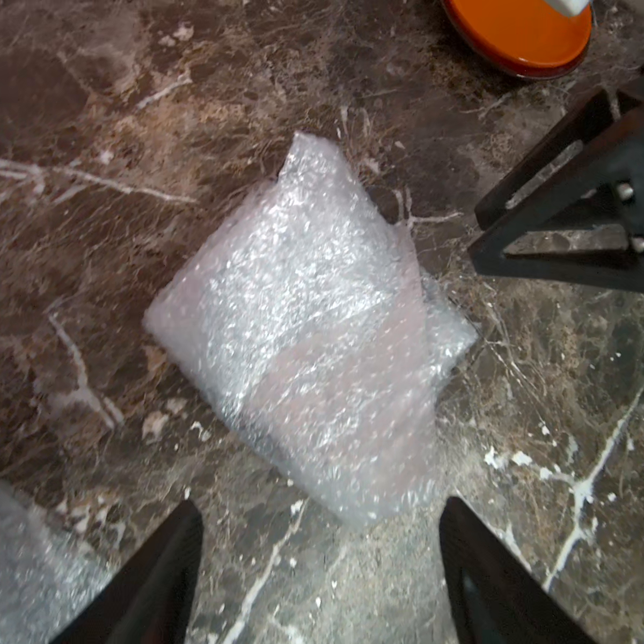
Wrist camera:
the orange plate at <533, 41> forward distance from tips along the gripper's axis = 0.326 m.
the bubble wrap at <318, 341> distance from fingertips = 0.111 m.
the orange plate up/down offset (gripper frame) = 0.143 m up.
the orange plate L/R of the gripper = Right.
